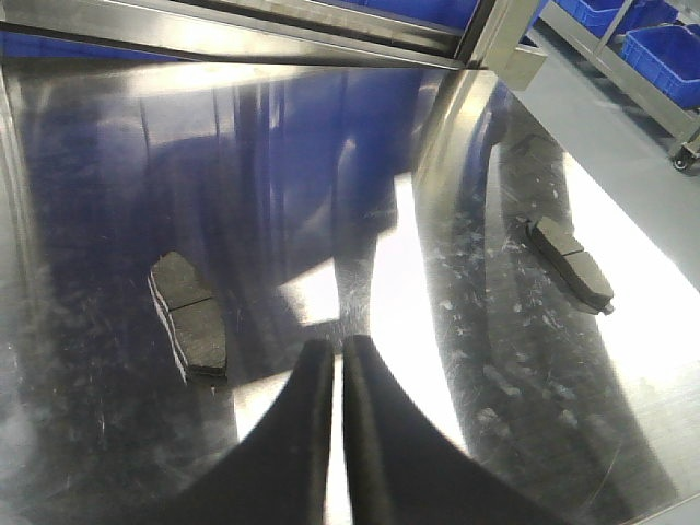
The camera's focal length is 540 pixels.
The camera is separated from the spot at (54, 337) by 0.344 metres.
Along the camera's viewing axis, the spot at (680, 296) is 0.523 metres out.
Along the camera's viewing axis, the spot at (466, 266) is 0.482 metres out.
